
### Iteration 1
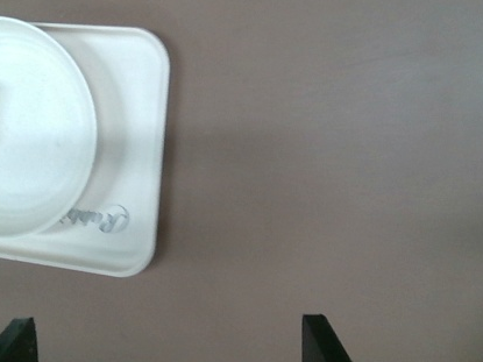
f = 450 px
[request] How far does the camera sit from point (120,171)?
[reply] Depth: 39.2 cm.

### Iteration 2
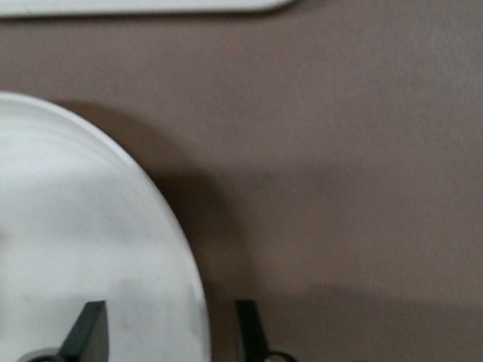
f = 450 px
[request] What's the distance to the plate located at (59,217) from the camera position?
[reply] Approximately 19.0 cm.
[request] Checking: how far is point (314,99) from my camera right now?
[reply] Depth: 17.5 cm.
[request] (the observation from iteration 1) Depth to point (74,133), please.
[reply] Close to 39.2 cm.
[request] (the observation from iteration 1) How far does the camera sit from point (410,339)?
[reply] Roughly 39.4 cm from the viewpoint.
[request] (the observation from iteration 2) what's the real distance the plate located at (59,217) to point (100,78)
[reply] ~6.3 cm
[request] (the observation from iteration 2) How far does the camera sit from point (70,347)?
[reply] 12.5 cm from the camera.
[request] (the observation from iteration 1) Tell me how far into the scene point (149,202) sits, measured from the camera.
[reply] 39.4 cm, roughly.
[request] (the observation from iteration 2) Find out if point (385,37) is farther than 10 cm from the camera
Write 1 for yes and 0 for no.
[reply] 1
